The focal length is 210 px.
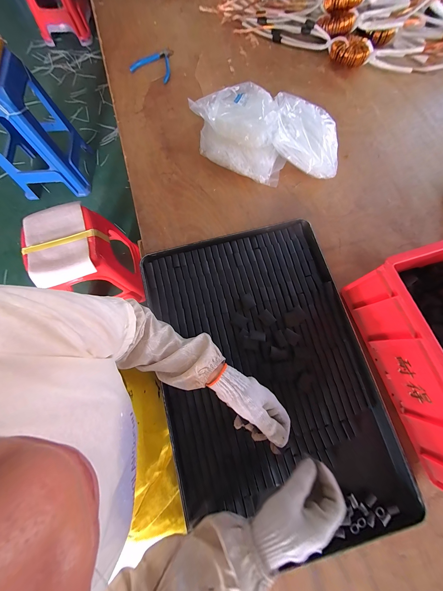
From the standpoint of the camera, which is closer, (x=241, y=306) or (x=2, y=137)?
(x=241, y=306)

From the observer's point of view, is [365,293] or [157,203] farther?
[157,203]

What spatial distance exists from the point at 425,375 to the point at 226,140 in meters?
0.646

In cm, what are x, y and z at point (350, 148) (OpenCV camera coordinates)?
(36.2, -41.4, 59.7)

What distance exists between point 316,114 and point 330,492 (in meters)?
0.799

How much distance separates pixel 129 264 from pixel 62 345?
1.215 m

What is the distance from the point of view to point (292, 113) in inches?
21.64

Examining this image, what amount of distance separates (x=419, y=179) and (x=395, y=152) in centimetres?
10.6

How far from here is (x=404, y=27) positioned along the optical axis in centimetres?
67.0

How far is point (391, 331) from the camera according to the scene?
38.8 centimetres

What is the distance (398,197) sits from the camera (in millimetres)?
560

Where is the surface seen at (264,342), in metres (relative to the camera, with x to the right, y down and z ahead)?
(0.085, 0.094, 0.423)

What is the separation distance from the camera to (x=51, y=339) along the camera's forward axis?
0.608 feet

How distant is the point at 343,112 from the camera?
2.124 ft

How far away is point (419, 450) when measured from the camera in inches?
15.67

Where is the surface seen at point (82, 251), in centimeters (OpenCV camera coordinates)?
(-54.5, -17.2, 83.5)

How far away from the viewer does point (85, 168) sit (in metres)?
1.607

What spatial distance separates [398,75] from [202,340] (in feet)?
3.414

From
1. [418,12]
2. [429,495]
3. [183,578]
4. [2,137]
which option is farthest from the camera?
[2,137]

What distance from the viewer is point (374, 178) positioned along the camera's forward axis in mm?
572

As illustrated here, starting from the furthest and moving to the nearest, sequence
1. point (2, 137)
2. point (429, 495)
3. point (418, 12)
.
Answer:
point (2, 137), point (418, 12), point (429, 495)

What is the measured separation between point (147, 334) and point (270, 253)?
31.6 centimetres

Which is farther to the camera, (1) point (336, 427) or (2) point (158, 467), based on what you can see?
(2) point (158, 467)
